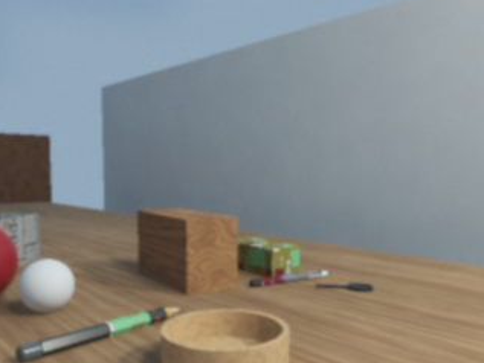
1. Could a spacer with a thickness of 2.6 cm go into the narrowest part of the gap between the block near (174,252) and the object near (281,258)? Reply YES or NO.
YES
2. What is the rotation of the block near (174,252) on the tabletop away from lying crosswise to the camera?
57 degrees
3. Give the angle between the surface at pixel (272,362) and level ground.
89 degrees
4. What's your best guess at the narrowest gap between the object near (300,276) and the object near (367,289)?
2.4 cm
